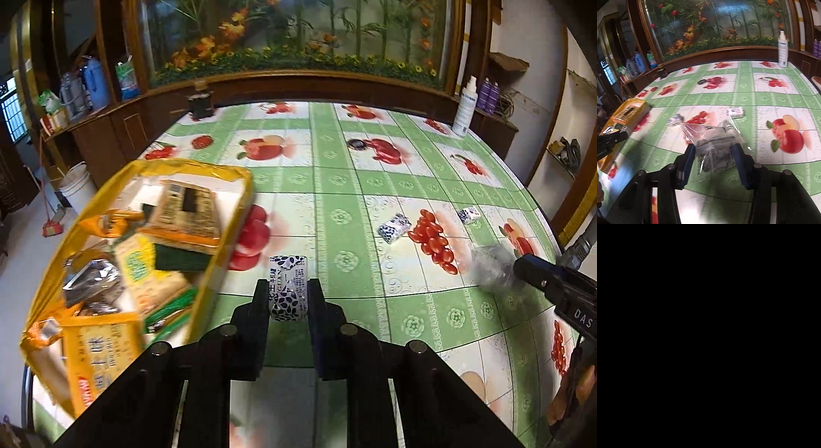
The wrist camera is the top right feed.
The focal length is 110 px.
As seen in the photo, which lies farther from the camera: the spot at x=642, y=123 or the spot at x=773, y=37?
Answer: the spot at x=773, y=37
Work out how much farther the spot at x=681, y=80 lies from the camera than the spot at x=666, y=160 does.
Answer: ~0.298 m
The spot at x=771, y=108 further away than the spot at x=677, y=84?
Answer: no
please estimate depth for the spot at x=791, y=116
Answer: ~0.177 m
What is the Euclidean distance between the spot at x=791, y=116 and the spot at x=642, y=123?
Answer: ~0.410 m
